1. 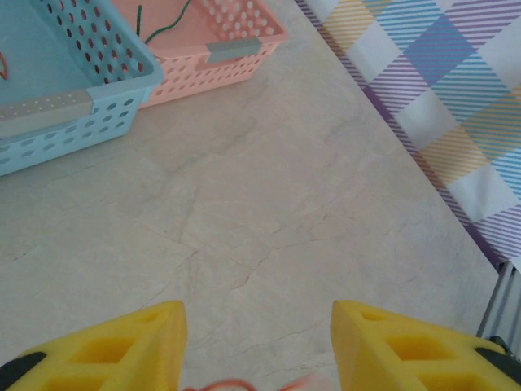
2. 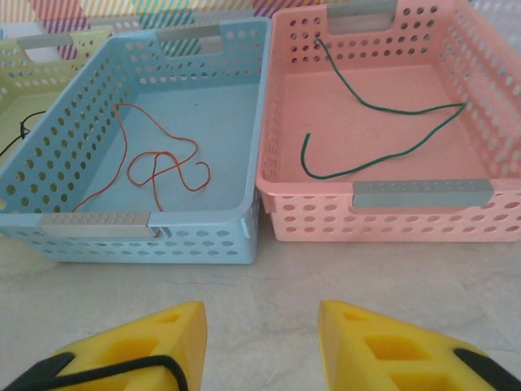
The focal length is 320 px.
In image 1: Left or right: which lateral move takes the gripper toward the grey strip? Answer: Left
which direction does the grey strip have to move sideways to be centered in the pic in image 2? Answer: Left
